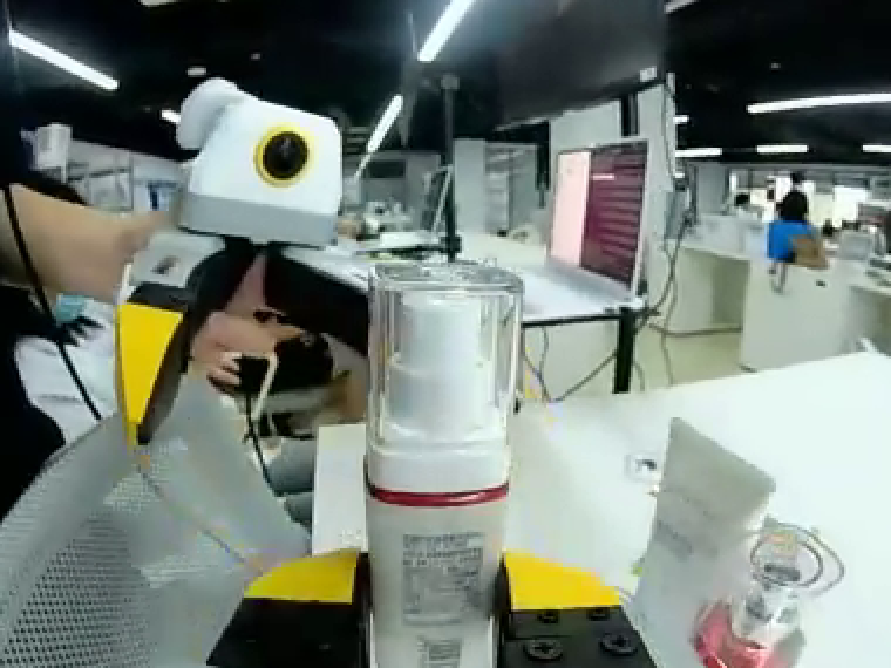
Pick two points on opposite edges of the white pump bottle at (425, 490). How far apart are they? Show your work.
True size ≈ 2.8 cm
Edges: (366, 489), (506, 492)
Size in pixels = √((506 - 366)² + (492 - 489)²) = 140 px
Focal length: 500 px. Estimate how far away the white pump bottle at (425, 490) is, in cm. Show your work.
Depth = focal length · true size / size in pixels = 500 · 2.8 / 140 = 10.0 cm
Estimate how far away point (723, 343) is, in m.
3.34
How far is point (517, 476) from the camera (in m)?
0.49
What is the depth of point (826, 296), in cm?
204.2
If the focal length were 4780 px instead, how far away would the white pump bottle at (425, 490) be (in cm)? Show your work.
Depth = focal length · true size / size in pixels = 4780 · 2.8 / 140 = 95.6 cm
